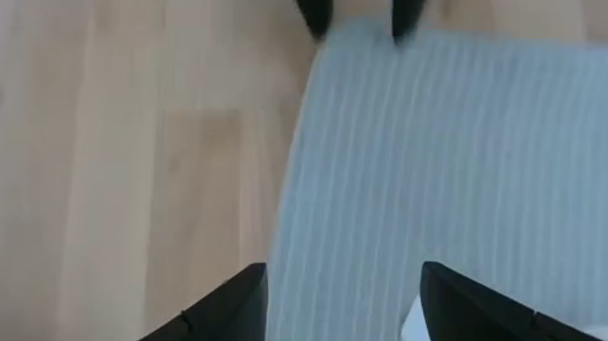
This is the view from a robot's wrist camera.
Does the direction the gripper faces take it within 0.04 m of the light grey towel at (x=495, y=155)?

No

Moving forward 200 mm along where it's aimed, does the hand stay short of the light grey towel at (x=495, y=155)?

No

